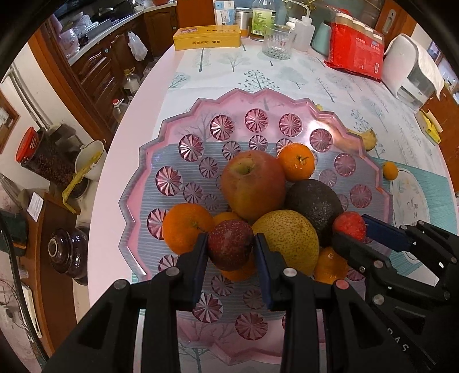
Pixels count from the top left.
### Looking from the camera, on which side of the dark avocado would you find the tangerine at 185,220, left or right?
left

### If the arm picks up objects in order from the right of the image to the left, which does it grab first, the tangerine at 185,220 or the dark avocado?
the dark avocado

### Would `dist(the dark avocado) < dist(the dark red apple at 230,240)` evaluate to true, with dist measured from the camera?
no

